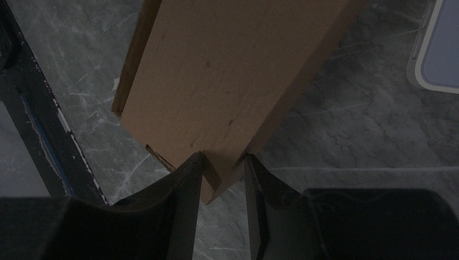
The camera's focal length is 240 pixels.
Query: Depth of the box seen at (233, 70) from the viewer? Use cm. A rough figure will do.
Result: 13 cm.
